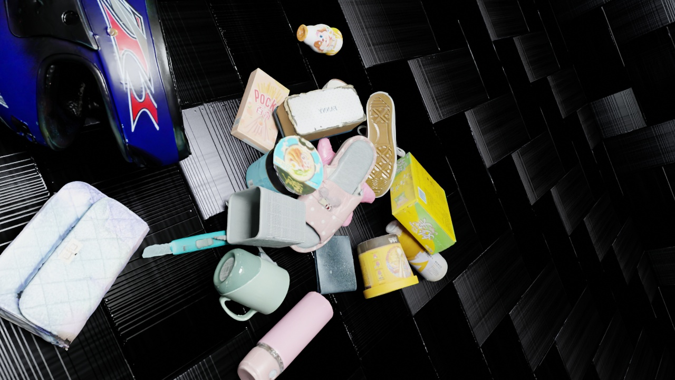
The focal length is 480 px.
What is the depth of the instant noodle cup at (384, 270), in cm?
103.7
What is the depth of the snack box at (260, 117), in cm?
96.3
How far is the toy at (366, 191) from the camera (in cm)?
104.0
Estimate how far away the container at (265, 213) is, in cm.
85.0
